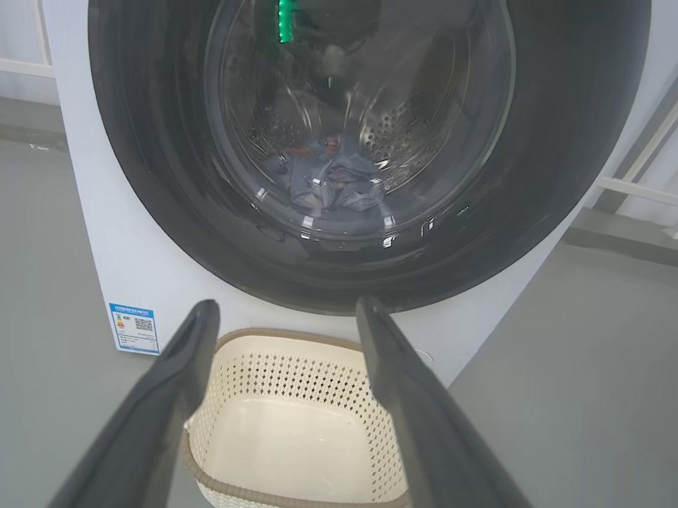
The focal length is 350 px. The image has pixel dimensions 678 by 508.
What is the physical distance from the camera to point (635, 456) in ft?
2.103

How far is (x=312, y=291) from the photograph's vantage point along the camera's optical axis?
0.420 meters

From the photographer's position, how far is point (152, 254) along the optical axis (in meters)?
0.421

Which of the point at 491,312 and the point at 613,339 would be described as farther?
the point at 613,339

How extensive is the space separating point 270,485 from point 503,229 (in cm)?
43.9

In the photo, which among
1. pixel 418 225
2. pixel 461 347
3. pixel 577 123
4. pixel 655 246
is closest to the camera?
pixel 577 123

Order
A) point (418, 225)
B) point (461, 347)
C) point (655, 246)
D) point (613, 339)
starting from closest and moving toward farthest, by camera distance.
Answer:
1. point (418, 225)
2. point (461, 347)
3. point (613, 339)
4. point (655, 246)

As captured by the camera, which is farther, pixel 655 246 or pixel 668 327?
pixel 655 246

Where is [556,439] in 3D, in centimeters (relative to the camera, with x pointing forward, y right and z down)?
(63.3, 37.4, 32.0)

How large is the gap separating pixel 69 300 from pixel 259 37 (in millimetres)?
599

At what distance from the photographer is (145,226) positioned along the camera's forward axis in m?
0.396

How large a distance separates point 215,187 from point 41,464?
0.425 m

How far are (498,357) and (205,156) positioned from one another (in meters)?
0.705

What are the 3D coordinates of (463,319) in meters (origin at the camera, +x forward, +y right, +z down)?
(0.525, 0.179, 0.096)

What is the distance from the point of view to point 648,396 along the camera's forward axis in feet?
2.544

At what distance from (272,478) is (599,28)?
23.73 inches

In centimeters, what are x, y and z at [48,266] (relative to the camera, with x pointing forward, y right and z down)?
(64.7, -60.3, 2.7)

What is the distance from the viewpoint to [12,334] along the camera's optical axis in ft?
1.686

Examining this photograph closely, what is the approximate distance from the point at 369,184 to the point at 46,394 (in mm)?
555

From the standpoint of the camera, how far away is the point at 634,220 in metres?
1.518

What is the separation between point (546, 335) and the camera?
2.842ft

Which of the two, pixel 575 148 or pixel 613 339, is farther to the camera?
pixel 613 339

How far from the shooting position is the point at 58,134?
903mm
